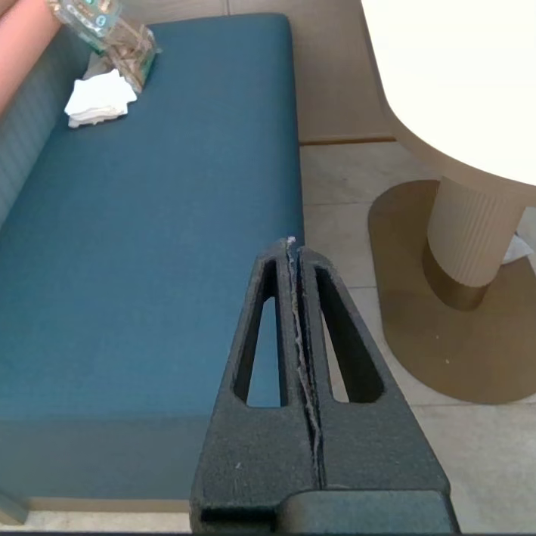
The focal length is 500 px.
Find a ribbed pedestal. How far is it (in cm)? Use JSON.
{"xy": [470, 242], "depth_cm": 104.6}
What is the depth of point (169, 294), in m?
0.67
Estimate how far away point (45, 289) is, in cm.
69.9
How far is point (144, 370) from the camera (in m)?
0.59
